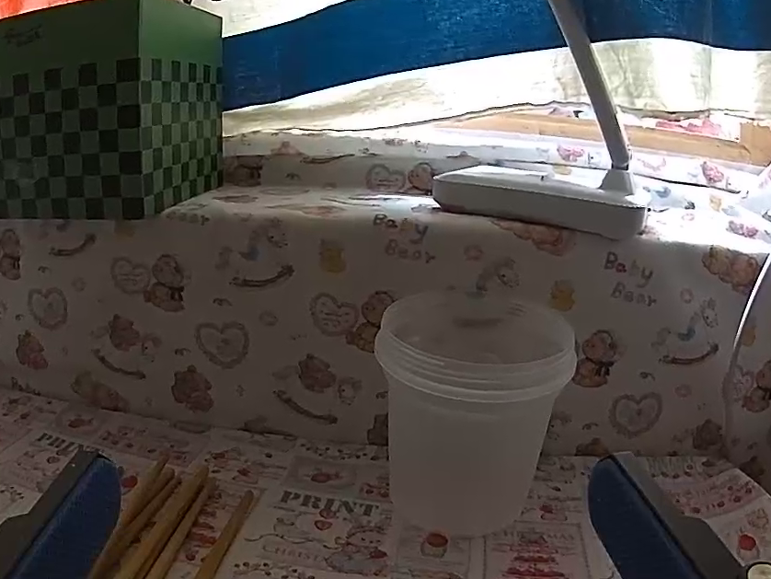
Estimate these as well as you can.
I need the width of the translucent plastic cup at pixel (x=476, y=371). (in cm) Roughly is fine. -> 7 centimeters.
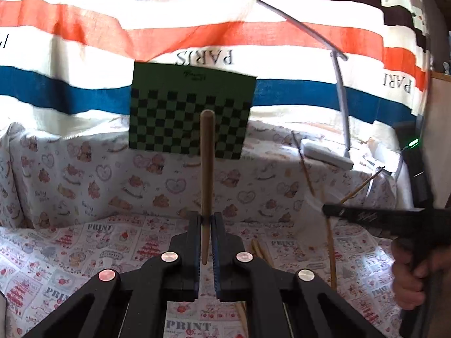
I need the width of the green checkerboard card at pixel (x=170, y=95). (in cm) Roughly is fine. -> 17 centimeters.
